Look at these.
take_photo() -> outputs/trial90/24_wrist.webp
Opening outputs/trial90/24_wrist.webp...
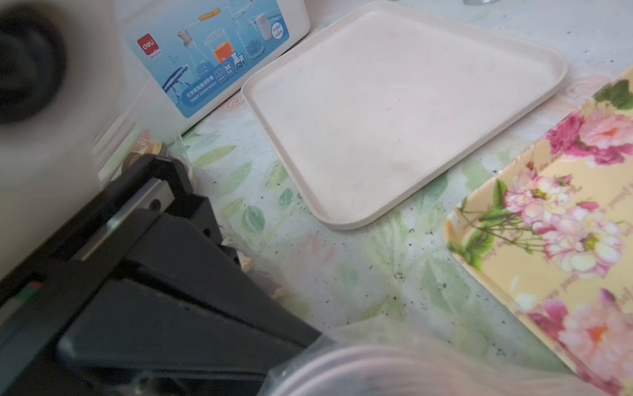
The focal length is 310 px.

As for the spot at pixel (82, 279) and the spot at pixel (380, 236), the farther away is the spot at pixel (380, 236).
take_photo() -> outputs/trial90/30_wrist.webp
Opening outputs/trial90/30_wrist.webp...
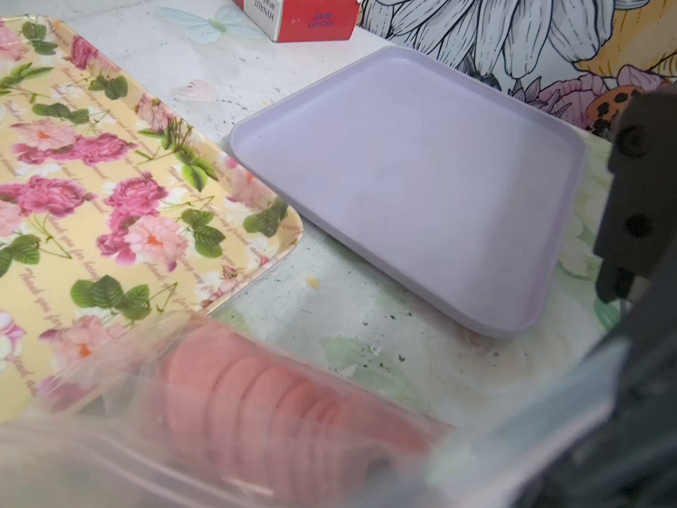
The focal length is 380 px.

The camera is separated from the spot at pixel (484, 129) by 400 mm.
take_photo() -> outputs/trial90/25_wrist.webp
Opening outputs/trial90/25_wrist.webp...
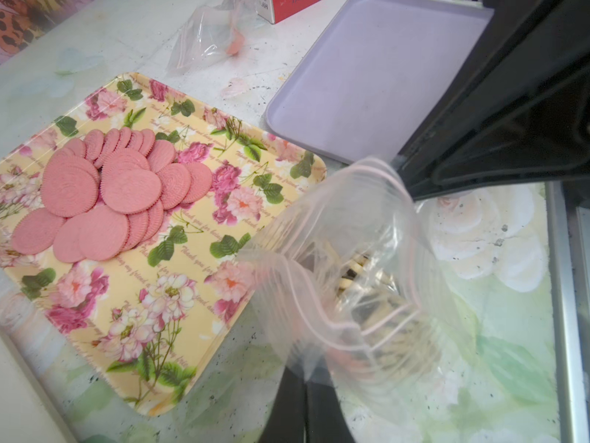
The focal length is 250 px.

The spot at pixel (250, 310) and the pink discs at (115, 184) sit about 157 mm from each other.
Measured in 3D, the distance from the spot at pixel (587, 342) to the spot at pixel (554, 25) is 201 mm.
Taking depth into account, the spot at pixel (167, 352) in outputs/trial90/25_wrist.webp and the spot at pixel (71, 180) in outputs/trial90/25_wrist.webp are 178 mm apart.
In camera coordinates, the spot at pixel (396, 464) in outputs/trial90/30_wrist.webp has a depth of 93 mm.
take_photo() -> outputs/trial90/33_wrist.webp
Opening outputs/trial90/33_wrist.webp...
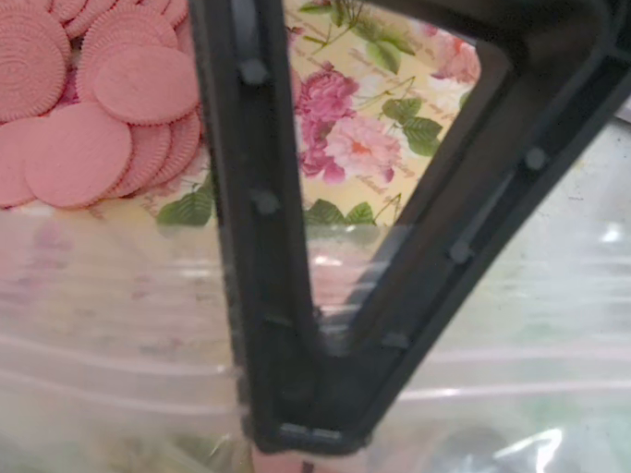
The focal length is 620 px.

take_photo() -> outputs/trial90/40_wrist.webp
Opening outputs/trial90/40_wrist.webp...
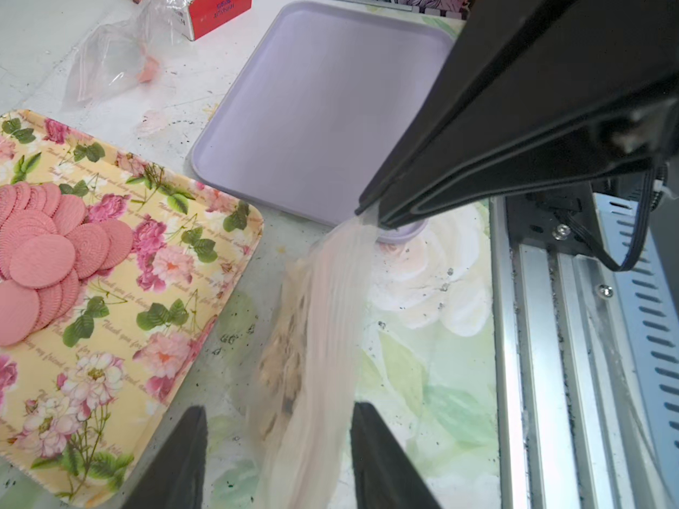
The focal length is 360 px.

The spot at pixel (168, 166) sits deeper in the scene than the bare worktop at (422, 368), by 51 mm.
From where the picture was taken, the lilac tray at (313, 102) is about 384 mm away.
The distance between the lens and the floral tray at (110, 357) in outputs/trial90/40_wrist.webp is 240 mm.
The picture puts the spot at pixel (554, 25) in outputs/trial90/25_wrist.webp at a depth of 64 mm.
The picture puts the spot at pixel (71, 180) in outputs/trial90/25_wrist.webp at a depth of 240 mm.
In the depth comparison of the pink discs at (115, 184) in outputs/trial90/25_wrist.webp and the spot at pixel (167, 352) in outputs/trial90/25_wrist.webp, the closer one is the spot at pixel (167, 352) in outputs/trial90/25_wrist.webp.
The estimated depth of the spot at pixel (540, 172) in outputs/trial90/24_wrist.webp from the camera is 183 mm.
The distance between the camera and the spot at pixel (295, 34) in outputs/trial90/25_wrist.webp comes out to 353 mm.
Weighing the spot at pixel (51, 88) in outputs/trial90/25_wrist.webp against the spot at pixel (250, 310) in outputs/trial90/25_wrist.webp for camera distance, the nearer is the spot at pixel (250, 310) in outputs/trial90/25_wrist.webp.
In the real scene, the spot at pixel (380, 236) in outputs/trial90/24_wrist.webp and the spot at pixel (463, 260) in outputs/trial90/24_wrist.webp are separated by 62 mm, point to point.
